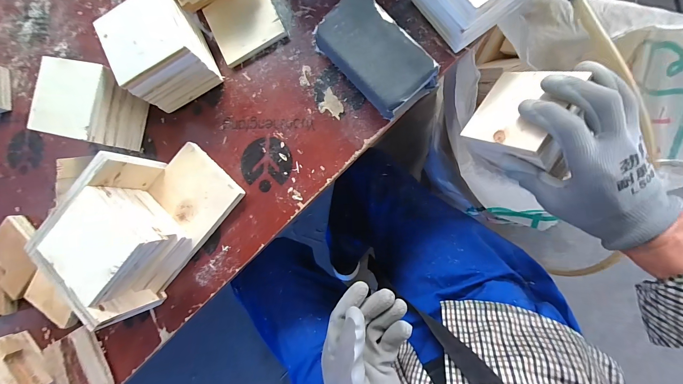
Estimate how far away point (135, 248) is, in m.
0.299
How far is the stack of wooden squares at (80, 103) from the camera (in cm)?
38.4
